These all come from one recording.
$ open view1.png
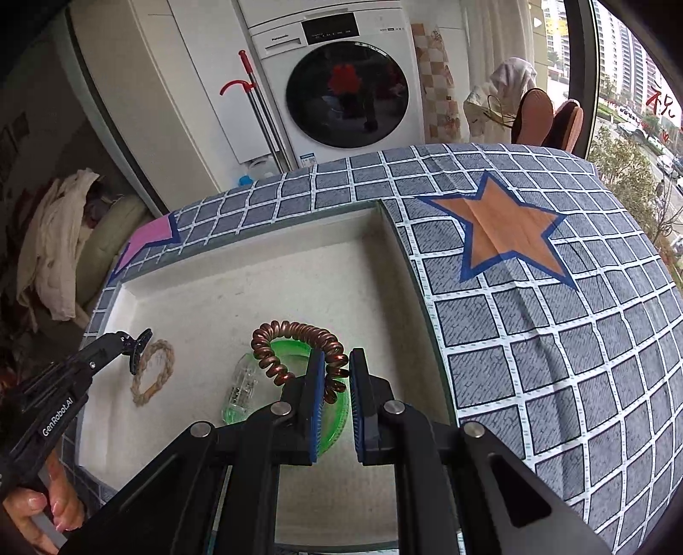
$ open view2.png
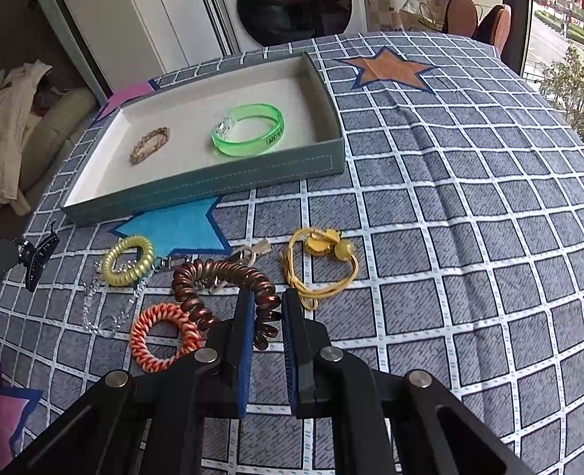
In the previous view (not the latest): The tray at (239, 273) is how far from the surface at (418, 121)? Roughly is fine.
about 110 centimeters
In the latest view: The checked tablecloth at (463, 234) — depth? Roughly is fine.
about 18 centimeters
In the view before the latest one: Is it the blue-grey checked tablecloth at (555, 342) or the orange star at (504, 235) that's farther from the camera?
the orange star
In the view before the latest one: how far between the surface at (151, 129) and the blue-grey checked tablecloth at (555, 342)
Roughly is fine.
about 107 centimeters
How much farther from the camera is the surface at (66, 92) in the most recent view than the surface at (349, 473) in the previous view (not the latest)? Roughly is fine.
74 centimeters
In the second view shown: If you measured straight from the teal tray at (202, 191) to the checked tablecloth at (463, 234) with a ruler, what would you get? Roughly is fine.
about 21 centimeters
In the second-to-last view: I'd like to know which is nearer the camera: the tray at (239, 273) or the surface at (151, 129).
the tray at (239, 273)
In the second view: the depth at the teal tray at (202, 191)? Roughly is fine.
about 24 centimeters
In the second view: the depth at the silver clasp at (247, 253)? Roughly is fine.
about 21 centimeters
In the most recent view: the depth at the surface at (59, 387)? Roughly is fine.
about 16 centimeters
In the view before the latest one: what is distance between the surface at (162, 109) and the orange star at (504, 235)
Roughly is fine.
about 96 centimeters
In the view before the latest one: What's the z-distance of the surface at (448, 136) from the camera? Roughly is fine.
about 100 centimeters
